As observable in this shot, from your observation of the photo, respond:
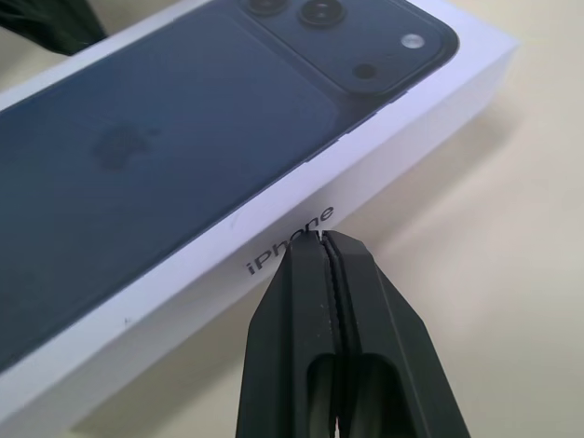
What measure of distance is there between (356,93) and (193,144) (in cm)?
4.6

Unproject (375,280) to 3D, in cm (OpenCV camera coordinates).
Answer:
(1.6, 1.2, 7.1)

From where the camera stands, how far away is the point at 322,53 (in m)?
0.11

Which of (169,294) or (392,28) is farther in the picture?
(392,28)

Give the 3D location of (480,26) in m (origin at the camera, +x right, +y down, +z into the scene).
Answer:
(0.055, -0.056, 0.107)

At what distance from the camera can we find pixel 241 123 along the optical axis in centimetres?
9.7

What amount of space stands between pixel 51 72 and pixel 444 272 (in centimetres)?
14.1

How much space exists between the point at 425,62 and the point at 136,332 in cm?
10.1

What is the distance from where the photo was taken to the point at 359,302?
6.5 centimetres

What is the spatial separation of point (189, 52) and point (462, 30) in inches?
3.21

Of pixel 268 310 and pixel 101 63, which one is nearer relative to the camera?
pixel 268 310

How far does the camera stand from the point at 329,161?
9.0 cm

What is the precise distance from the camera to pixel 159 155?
95 mm

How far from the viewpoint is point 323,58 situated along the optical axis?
0.10 meters

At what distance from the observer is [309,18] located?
112mm

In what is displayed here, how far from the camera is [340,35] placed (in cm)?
10.8

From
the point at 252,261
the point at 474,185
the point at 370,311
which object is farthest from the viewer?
the point at 474,185

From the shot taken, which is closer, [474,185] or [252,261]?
[252,261]

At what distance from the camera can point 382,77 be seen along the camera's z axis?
10.1 cm

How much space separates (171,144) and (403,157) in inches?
2.54

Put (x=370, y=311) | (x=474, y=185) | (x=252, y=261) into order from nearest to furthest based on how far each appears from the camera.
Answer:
(x=370, y=311) < (x=252, y=261) < (x=474, y=185)

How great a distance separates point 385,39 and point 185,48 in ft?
0.20

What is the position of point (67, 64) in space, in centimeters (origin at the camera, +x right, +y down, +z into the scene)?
(-7.0, -4.8, 11.3)
